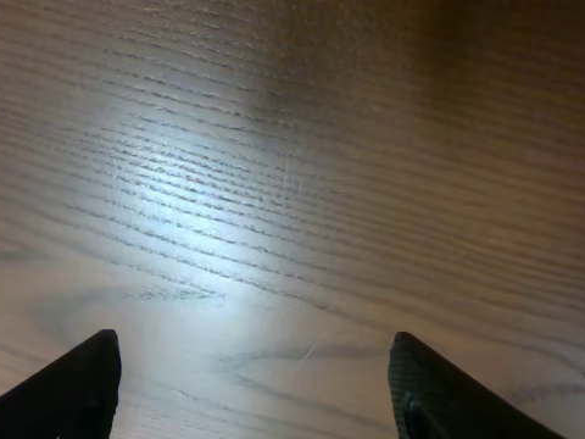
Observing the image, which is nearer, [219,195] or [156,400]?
[219,195]

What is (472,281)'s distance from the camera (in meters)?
0.182

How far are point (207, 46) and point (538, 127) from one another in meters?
0.121

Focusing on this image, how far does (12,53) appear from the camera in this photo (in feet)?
0.438

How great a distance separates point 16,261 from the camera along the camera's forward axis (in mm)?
176

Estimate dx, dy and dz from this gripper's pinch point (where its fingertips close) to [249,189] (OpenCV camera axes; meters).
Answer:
(-0.008, -0.047, 0.066)

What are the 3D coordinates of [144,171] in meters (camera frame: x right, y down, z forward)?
(-0.060, -0.020, 0.156)

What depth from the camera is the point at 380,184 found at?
0.160 meters

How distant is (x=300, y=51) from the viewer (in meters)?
0.136

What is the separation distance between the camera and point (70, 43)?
5.22 inches

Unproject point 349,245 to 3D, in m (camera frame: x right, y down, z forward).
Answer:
(0.024, 0.011, 0.173)

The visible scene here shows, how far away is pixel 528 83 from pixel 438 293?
0.301 ft

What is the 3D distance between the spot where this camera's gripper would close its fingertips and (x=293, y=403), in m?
0.144

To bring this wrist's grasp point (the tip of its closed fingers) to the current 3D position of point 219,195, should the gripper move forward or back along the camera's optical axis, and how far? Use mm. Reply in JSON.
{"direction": "forward", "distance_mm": 67}

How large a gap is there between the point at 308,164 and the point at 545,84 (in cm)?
8.5

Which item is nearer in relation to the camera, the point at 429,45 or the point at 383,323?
the point at 429,45

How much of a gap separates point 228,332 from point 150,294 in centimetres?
4.3

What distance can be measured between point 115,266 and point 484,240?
0.163 m

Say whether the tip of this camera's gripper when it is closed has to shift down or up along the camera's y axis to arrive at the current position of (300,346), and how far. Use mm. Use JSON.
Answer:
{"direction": "down", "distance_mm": 30}

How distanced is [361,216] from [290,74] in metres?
0.063

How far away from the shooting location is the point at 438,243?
17.3 cm

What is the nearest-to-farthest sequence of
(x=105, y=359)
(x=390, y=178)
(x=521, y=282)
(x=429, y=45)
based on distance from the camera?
(x=105, y=359) → (x=429, y=45) → (x=390, y=178) → (x=521, y=282)

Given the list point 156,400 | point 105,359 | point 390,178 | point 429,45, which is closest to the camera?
point 105,359

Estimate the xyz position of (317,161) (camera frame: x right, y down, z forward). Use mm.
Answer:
(9, -22, 155)

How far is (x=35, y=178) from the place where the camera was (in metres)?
0.157

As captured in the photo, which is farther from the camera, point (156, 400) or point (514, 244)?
point (156, 400)

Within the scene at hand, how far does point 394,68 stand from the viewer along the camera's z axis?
5.49 inches
